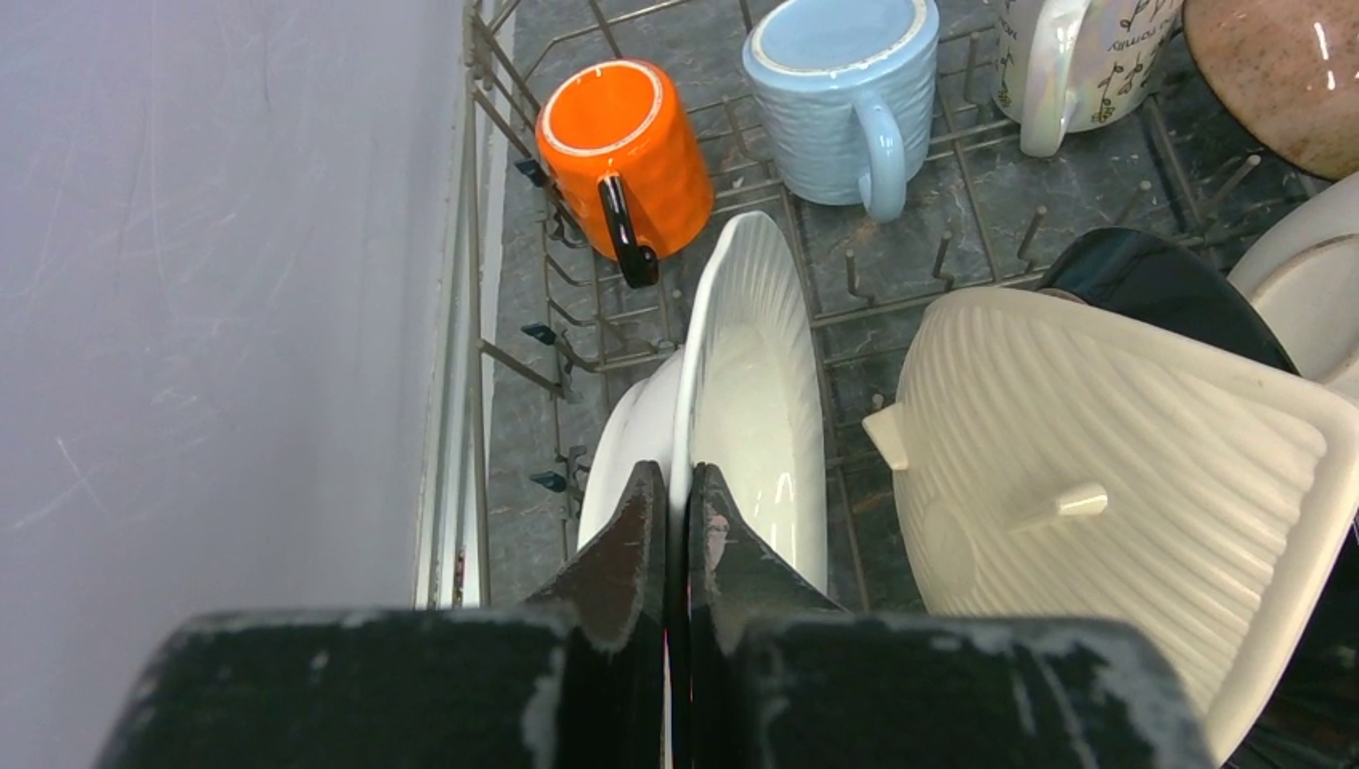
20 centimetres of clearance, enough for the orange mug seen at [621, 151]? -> Yes
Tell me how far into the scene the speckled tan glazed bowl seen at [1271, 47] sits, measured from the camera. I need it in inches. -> 11.9 inches
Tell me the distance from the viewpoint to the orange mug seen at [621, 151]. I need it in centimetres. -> 35.9 centimetres
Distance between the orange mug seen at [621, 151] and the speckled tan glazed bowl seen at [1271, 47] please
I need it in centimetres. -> 29.8 centimetres
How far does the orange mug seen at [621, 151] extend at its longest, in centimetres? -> 11.4 centimetres
